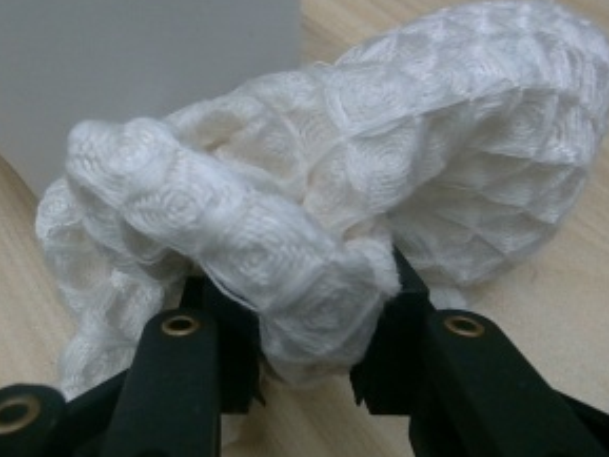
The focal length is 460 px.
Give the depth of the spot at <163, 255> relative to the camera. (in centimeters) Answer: 7.8
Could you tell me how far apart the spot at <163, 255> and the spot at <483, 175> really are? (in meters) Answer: 0.061
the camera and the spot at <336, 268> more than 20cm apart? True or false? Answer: False.
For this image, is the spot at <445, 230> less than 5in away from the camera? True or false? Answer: True.
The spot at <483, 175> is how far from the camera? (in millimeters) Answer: 89
